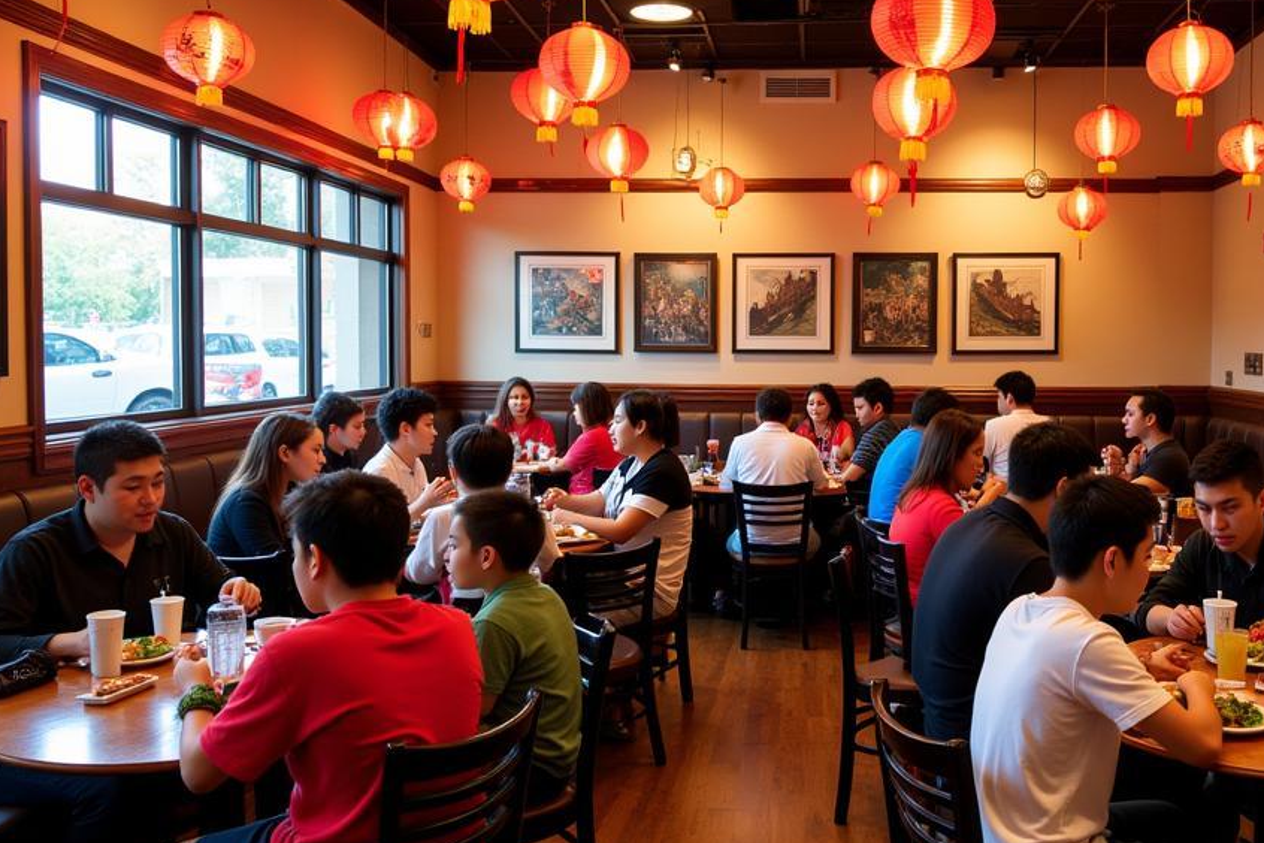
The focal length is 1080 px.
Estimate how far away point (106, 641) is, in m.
2.428
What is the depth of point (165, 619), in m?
2.662
